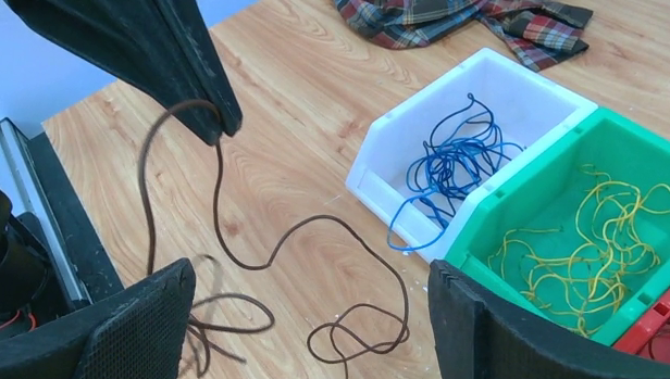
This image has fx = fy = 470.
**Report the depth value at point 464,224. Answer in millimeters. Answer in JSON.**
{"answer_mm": 347}

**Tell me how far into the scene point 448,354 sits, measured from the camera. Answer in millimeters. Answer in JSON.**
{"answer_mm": 120}

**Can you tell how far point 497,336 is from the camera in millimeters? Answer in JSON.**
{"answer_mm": 87}

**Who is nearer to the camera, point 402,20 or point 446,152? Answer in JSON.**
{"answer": "point 446,152"}

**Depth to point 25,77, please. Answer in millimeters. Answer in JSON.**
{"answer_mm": 635}

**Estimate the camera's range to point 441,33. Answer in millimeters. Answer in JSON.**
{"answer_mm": 580}

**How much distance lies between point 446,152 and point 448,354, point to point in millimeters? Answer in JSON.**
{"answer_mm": 336}

